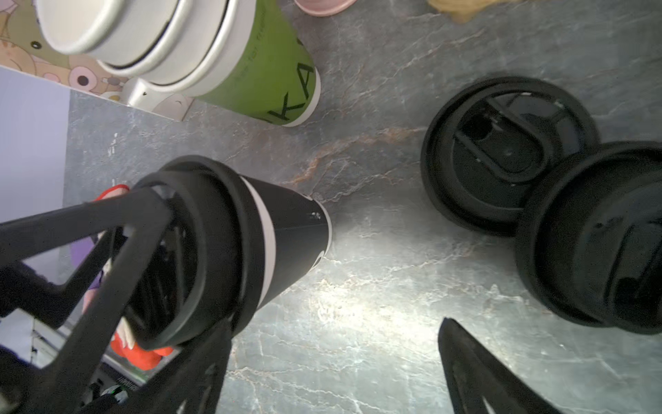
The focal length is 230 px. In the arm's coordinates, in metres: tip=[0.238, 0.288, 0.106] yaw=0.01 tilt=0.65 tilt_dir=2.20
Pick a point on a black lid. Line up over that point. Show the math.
Black lid: at (513, 124)
Going straight down, the gripper lands at: (383, 276)
Offset right in the image: about 0.078 m
Offset up in the image: about 0.092 m
Image right, in the arm's axes = (cos(yaw), sin(yaw)) = (cos(0.01), sin(0.01)) = (1.000, 0.010)
Image up, in the arm's axes = (-sin(yaw), cos(yaw)) = (-0.010, 1.000)
Move = offset right * image right + offset up * image up = 0.078 * (1.000, 0.010) + 0.092 * (-0.010, 1.000) = (0.077, 0.093) m
Target = tip + move = (0.238, 0.288) + (0.077, 0.093) = (0.315, 0.381) m
Length of the move = sqrt(0.077^2 + 0.093^2) = 0.121 m
Lined up before moving (within 0.02 m)? 0.121 >= 0.02, so no
